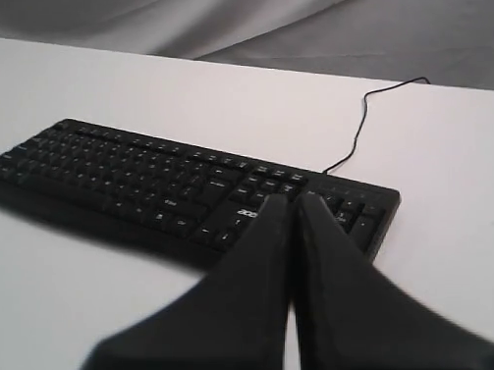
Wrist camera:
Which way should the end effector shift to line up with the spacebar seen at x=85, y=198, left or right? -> left
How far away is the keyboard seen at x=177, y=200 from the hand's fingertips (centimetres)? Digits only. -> 34.2
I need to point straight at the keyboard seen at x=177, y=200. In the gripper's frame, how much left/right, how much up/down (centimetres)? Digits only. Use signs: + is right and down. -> [-9.9, 15.1]
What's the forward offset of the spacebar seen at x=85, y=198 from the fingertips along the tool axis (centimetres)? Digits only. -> 30.1
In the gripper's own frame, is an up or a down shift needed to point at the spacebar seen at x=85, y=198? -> down
